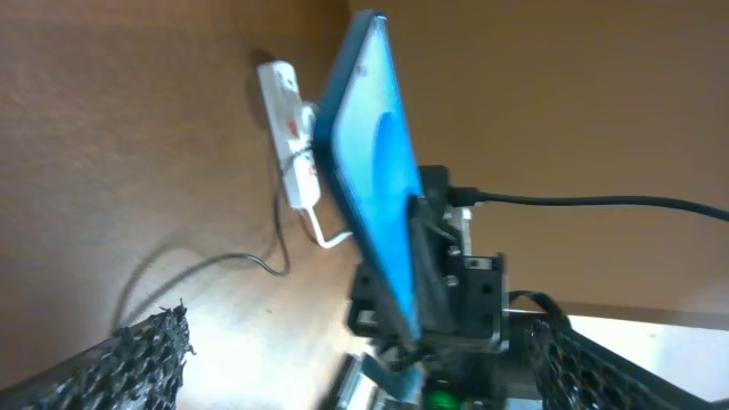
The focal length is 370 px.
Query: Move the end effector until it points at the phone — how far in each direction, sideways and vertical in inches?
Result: 0.0 to the left / 1.5 up
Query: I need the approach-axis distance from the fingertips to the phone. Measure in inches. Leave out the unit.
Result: 1.8
